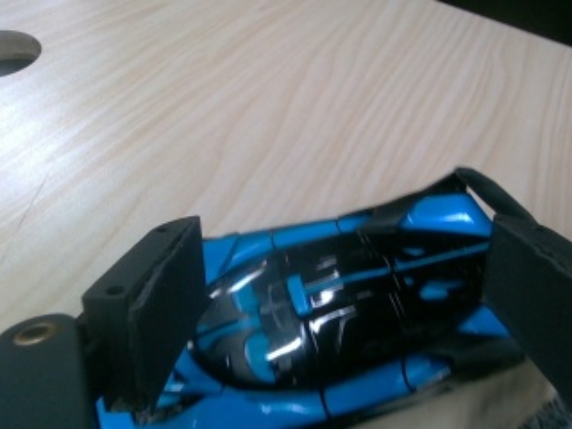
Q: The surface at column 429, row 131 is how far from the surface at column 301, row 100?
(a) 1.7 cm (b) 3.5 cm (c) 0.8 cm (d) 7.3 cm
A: d
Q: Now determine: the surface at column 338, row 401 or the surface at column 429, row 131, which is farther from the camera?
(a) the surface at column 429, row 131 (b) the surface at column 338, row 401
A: a
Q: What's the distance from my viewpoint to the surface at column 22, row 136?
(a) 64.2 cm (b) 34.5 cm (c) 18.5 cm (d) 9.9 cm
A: c
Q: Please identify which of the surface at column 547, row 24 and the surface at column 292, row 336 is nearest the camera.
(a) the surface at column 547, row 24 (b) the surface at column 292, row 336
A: b
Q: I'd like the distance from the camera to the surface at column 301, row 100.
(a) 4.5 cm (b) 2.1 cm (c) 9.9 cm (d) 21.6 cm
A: d
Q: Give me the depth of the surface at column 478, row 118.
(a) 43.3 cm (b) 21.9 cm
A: b
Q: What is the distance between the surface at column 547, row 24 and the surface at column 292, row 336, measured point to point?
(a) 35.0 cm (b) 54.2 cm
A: a
